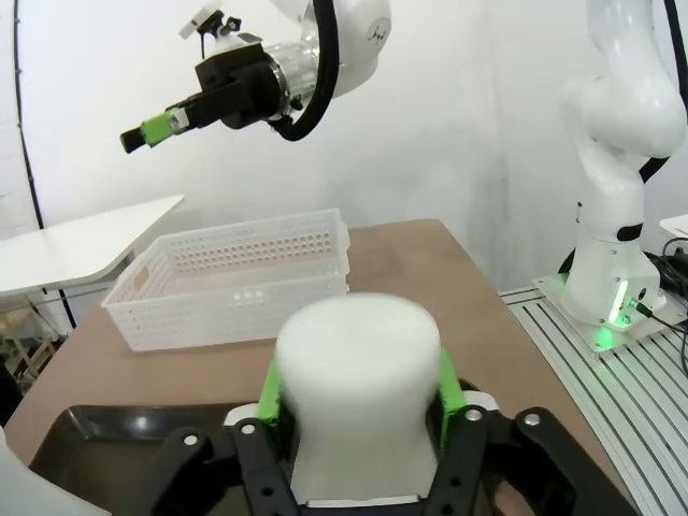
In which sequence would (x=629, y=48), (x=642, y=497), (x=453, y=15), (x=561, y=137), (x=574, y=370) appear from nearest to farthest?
(x=642, y=497) < (x=629, y=48) < (x=574, y=370) < (x=453, y=15) < (x=561, y=137)

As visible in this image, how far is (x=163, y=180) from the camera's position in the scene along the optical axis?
1.270 meters

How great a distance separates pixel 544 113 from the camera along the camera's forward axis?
4.055ft

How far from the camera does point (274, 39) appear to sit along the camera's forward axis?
1096 mm

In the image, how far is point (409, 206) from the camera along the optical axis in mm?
1378

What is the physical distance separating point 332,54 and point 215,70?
118 mm

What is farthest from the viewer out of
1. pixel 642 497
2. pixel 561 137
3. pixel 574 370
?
pixel 561 137

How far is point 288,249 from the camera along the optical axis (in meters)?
0.578

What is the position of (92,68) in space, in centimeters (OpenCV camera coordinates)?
(-90.4, -70.1, 107.2)

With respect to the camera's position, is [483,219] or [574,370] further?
[483,219]

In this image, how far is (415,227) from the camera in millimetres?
642

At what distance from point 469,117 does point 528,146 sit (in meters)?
0.261

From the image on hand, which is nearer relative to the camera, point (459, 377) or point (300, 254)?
point (459, 377)

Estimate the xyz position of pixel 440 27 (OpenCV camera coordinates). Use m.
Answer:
(0.321, -0.785, 1.110)

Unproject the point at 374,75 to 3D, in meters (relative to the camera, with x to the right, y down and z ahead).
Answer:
(0.101, -0.614, 1.178)

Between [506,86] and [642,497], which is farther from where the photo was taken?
[506,86]

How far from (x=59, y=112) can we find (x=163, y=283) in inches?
46.00

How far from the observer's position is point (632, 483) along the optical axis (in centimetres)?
31.2

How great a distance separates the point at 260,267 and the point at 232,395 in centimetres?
27.0

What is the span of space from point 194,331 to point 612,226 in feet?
1.996

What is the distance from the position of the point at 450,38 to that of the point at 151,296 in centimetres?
119.9

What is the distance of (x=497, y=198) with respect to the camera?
1377mm

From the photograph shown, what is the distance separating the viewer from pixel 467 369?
335 mm
